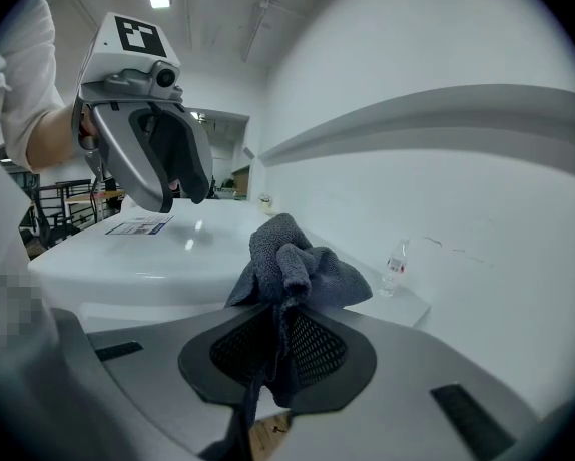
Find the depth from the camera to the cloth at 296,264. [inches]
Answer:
4 inches
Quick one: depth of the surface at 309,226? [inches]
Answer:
48 inches
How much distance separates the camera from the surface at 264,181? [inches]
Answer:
87 inches
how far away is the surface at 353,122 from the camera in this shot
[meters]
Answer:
0.68 meters
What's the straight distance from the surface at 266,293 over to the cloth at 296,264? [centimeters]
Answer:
3 centimeters
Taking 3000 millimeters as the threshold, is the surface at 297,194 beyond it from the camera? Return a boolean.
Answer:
False
